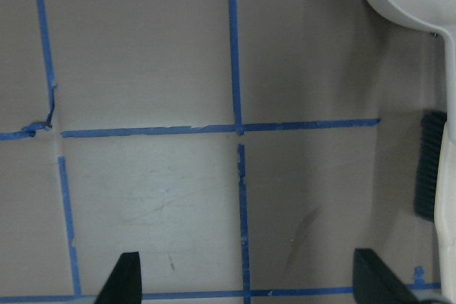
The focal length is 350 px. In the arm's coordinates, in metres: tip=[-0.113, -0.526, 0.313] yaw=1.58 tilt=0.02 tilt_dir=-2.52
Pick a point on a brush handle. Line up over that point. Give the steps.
Brush handle: pixel (442, 217)
Going straight down, the gripper lands at: (231, 155)
Offset right in the image ≈ 0.257 m
Offset up in the image ≈ -0.072 m
Image right, in the arm's axes = (cos(yaw), sin(yaw)) = (cos(1.58), sin(1.58)) = (-0.009, 1.000)
Image up, in the arm's axes = (-sin(yaw), cos(yaw)) = (-1.000, -0.009)
Move = offset right · image right + offset up · image up = 0.257 · (-0.009, 1.000) + (-0.072) · (-1.000, -0.009) = (0.070, 0.258) m
Target = tip + move = (-0.113, -0.526) + (0.070, 0.258) = (-0.043, -0.268) m
Distance to move = √(0.070² + 0.258²) = 0.267 m
Lined up already (within 0.02 m)? 0.267 ≥ 0.02, so no
